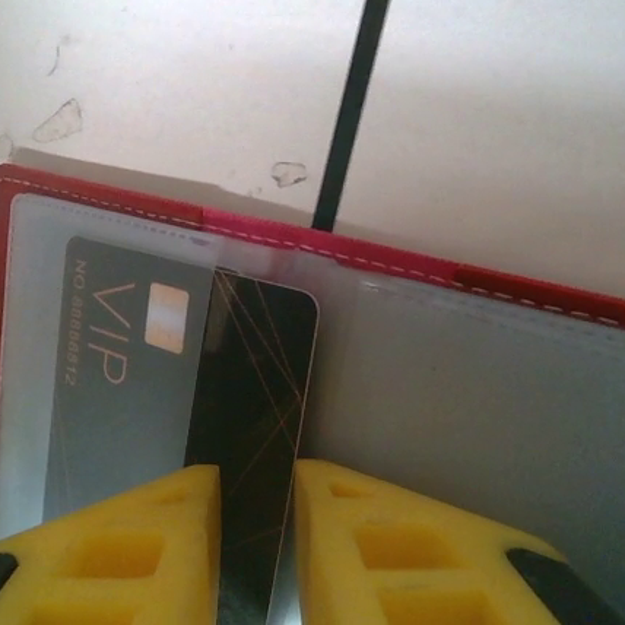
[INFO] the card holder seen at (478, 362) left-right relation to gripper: Right
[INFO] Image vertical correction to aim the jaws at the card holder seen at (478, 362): Up
